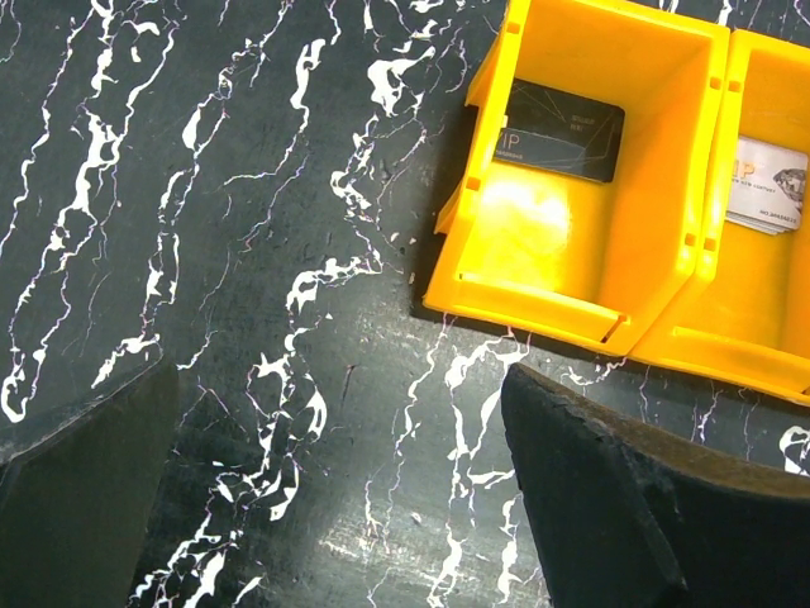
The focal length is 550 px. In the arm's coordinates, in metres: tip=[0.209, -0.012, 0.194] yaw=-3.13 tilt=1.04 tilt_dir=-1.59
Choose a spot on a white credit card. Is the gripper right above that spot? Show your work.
White credit card: at (770, 165)
Spot straight below the gripper: (323, 388)
Error right in the image: about 0.291 m
Error up in the image: about 0.144 m
Image right, in the arm's axes = (cos(yaw), sin(yaw)) = (cos(-3.13), sin(-3.13)) = (-1.000, -0.012)
Image up, in the arm's axes = (-sin(yaw), cos(yaw)) = (0.012, -1.000)
Move = error right * image right + error up * image up = 0.291 * (-1.000, -0.012) + 0.144 * (0.012, -1.000) = (-0.289, -0.147) m
Goal = tip + move = (0.209, -0.012) + (-0.289, -0.147) = (-0.080, -0.159) m
Length of the move = sqrt((-0.289)^2 + (-0.147)^2) = 0.324 m
Lined up (within 0.02 m)? 0.324 >= 0.02, so no
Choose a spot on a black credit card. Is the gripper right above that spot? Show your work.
Black credit card: at (561, 136)
Spot straight below the gripper: (323, 388)
Error right in the image: about 0.153 m
Error up in the image: about 0.161 m
Image right, in the arm's axes = (cos(yaw), sin(yaw)) = (cos(-3.13), sin(-3.13)) = (-1.000, -0.012)
Image up, in the arm's axes = (-sin(yaw), cos(yaw)) = (0.012, -1.000)
Move = error right * image right + error up * image up = 0.153 * (-1.000, -0.012) + 0.161 * (0.012, -1.000) = (-0.151, -0.163) m
Goal = tip + move = (0.209, -0.012) + (-0.151, -0.163) = (0.058, -0.175) m
Length of the move = sqrt((-0.151)^2 + (-0.163)^2) = 0.222 m
Lined up (within 0.02 m)? 0.222 >= 0.02, so no
